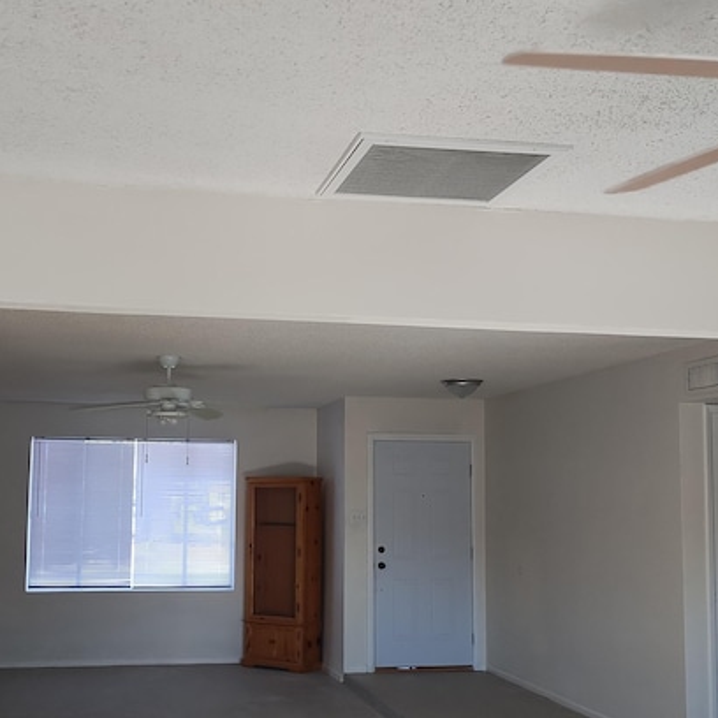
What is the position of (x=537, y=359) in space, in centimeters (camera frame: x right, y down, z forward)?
(109, 1, 606)

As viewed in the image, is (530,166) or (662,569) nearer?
(530,166)

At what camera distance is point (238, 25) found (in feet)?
6.54

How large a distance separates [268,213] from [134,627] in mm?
6427

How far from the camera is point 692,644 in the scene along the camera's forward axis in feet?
17.5

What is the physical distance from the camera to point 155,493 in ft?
28.7

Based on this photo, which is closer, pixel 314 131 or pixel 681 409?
pixel 314 131

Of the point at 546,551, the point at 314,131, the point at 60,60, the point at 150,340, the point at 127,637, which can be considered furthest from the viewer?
the point at 127,637

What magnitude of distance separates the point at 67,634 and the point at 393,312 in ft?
21.4

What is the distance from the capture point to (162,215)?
2.93m

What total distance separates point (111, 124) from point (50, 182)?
1.51ft

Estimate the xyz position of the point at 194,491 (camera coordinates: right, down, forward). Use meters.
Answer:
(-1.51, 1.22, 8.84)

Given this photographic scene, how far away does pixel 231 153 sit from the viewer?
2.71 metres

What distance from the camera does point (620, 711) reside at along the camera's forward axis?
5.94m

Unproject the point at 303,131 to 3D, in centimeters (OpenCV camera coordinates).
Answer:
(-15, -59, 256)

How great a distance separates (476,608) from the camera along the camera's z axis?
321 inches

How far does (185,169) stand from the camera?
282 centimetres

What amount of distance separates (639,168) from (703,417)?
2962 millimetres

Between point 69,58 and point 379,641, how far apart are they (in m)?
6.50

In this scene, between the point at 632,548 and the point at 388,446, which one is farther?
the point at 388,446

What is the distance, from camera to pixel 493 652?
7972mm

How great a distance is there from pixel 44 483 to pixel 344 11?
740 cm

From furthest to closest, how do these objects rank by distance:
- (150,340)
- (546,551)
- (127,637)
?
1. (127,637)
2. (546,551)
3. (150,340)
